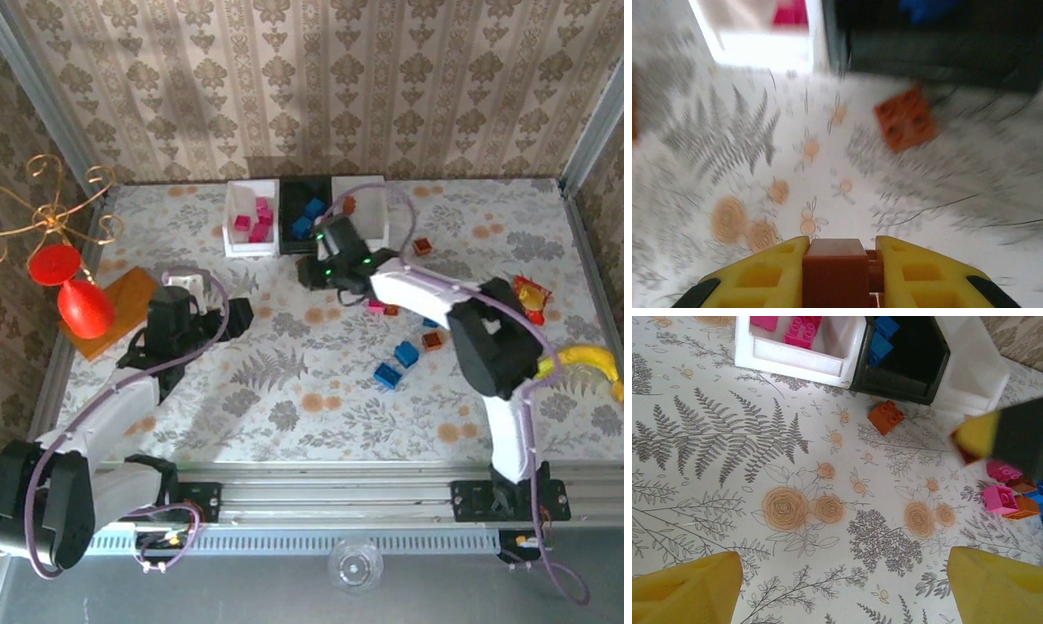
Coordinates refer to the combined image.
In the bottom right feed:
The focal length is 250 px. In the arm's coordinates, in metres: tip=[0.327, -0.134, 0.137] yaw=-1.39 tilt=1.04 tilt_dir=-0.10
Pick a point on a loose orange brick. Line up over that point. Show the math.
Loose orange brick: at (887, 417)
Spot straight below the gripper: (778, 589)
Gap right in the picture: about 0.104 m
Gap up in the picture: about 0.184 m
Picture right, in the arm's axes = (cos(yaw), sin(yaw)) = (cos(-1.39), sin(-1.39)) = (0.180, -0.984)
Picture up, in the arm's axes = (-sin(yaw), cos(yaw)) = (0.984, 0.180)
Move = gap right * picture right + gap up * picture up = 0.104 * (0.180, -0.984) + 0.184 * (0.984, 0.180) = (0.200, -0.069) m
Target = tip + move = (0.327, -0.134) + (0.200, -0.069) = (0.527, -0.203) m
Length of the move = sqrt(0.200^2 + (-0.069)^2) = 0.212 m
Lined up before the move (within 0.02 m)? 0.212 >= 0.02, so no
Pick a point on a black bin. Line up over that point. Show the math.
Black bin: at (895, 385)
Spot straight below the gripper: (778, 589)
Gap right in the picture: about 0.108 m
Gap up in the picture: about 0.222 m
Picture right, in the arm's axes = (cos(yaw), sin(yaw)) = (cos(-1.39), sin(-1.39)) = (0.180, -0.984)
Picture up, in the arm's axes = (-sin(yaw), cos(yaw)) = (0.984, 0.180)
Move = gap right * picture right + gap up * picture up = 0.108 * (0.180, -0.984) + 0.222 * (0.984, 0.180) = (0.238, -0.066) m
Target = tip + move = (0.327, -0.134) + (0.238, -0.066) = (0.565, -0.200) m
Length of the move = sqrt(0.238^2 + (-0.066)^2) = 0.247 m
Lined up before the move (within 0.02 m)? 0.247 >= 0.02, so no
